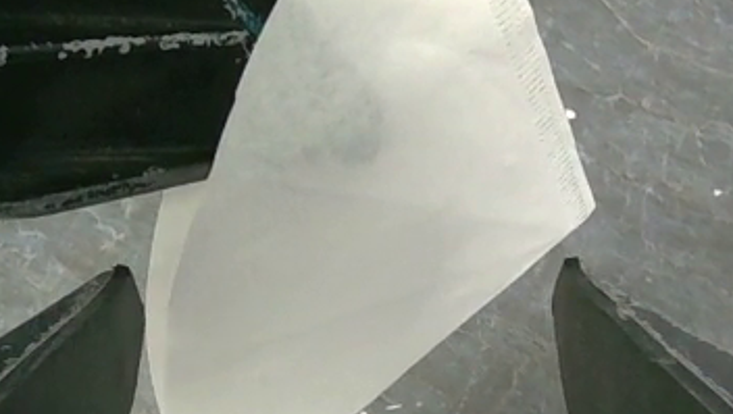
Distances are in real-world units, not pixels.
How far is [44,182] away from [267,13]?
44mm

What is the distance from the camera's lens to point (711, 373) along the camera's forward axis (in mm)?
98

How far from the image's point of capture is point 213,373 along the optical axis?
172 mm

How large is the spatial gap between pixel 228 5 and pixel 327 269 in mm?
55

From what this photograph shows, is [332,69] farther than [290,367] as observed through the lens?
No

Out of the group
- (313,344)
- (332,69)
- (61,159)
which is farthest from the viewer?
(313,344)

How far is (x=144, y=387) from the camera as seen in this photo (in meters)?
0.477

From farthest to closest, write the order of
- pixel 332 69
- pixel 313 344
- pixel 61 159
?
pixel 313 344, pixel 332 69, pixel 61 159

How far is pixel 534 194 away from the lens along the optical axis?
18.5 centimetres

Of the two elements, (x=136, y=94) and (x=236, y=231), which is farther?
(x=236, y=231)

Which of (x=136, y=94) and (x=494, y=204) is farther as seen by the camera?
(x=494, y=204)

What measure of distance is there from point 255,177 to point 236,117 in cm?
1.2

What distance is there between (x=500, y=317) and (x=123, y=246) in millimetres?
216

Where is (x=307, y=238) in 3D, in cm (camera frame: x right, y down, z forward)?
(-1.1, 0.6, 16.4)

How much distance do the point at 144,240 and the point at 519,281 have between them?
0.214 meters

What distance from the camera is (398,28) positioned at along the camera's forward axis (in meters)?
0.156

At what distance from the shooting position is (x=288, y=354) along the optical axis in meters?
0.177

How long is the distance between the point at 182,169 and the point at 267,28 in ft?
0.087

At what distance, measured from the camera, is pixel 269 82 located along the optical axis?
0.480 ft

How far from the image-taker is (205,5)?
5.42 inches

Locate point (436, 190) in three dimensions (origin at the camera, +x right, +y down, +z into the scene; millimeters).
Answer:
(13, -3, 173)

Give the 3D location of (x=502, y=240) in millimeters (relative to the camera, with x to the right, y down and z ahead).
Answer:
(28, 7, 187)

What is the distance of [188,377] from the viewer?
0.560 feet
